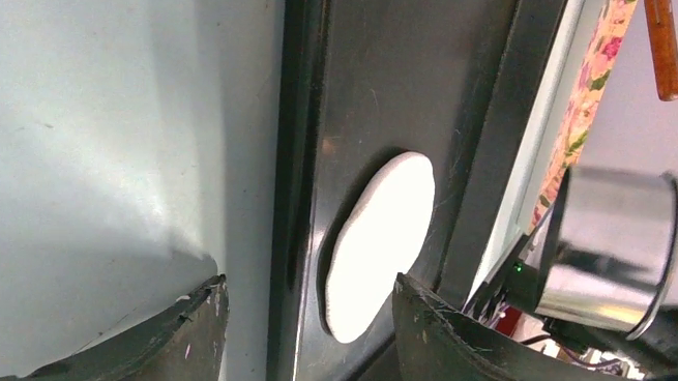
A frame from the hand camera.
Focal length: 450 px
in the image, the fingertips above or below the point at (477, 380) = above
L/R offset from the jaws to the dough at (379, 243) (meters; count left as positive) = -0.037
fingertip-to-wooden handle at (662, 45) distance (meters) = 0.377
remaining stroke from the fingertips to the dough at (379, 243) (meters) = 0.060
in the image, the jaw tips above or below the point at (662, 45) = below
